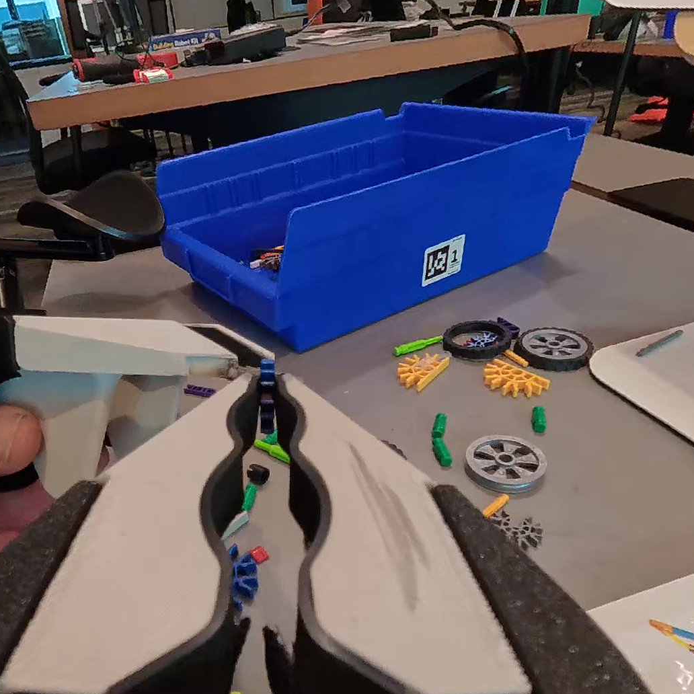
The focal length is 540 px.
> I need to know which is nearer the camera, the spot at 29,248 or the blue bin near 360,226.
The blue bin near 360,226.
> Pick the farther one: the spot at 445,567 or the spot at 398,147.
The spot at 398,147.
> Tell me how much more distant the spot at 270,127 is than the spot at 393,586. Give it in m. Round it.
About 0.73 metres.
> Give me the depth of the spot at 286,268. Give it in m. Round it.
About 0.35 metres.
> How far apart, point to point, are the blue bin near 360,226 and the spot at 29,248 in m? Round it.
About 0.30 metres.
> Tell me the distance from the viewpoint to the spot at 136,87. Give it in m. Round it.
About 0.70 metres.
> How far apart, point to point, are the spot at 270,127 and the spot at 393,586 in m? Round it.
About 0.81 metres.
